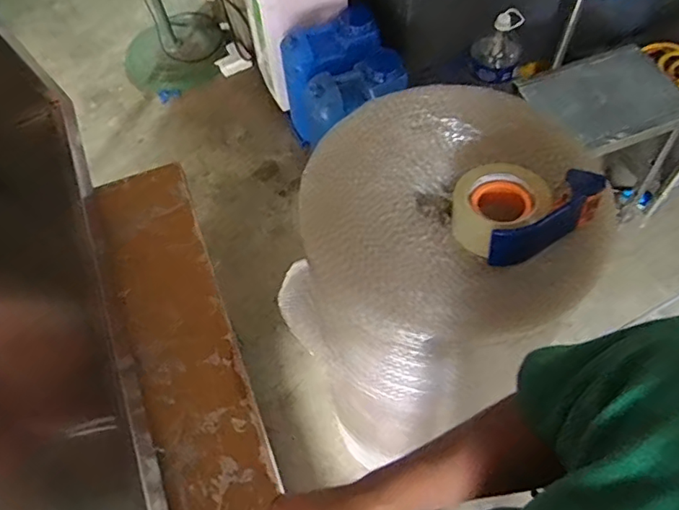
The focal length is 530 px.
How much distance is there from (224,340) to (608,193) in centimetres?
131.5

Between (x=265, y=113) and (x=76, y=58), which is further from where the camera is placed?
(x=76, y=58)

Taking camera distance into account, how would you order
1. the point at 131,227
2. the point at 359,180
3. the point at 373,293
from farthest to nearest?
1. the point at 131,227
2. the point at 359,180
3. the point at 373,293

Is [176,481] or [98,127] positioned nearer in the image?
[176,481]

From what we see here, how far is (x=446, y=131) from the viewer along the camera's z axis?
0.74 metres

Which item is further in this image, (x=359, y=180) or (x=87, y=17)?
(x=87, y=17)

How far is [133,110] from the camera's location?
6.991 ft

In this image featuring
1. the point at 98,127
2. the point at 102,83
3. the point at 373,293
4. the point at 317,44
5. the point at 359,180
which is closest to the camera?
the point at 373,293

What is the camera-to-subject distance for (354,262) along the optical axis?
2.121 feet

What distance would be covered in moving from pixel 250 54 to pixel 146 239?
1.46 meters

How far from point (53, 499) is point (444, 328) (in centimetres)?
81.0

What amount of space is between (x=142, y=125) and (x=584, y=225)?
1889mm

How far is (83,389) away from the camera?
3.936 ft

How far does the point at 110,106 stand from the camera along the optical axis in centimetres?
211.0

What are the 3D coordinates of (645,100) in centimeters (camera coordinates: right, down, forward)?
(76.6, -38.6, 134.1)

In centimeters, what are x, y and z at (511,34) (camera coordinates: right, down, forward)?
(57.7, -74.2, 180.3)

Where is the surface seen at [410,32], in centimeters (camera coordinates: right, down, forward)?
(24.0, -75.4, 182.0)

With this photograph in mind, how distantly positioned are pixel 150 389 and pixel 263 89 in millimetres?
1594

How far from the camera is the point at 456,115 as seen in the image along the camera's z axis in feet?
2.50

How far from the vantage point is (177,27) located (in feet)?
7.66

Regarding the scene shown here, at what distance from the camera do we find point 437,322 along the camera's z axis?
1.967ft

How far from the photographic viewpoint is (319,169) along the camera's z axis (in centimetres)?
72.1

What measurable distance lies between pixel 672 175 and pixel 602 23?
0.70 meters
